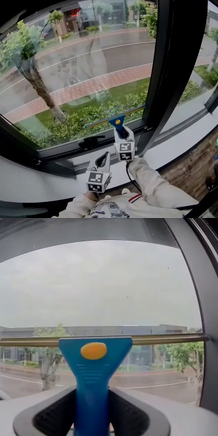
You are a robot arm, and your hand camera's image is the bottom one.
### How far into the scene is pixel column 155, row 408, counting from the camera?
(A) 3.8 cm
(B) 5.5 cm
B

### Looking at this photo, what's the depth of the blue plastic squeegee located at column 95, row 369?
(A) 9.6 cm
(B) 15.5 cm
A

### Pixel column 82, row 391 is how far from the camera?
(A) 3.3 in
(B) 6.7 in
A

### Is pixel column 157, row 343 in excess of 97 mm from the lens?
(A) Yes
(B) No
A

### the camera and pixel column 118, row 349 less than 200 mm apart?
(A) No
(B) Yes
B

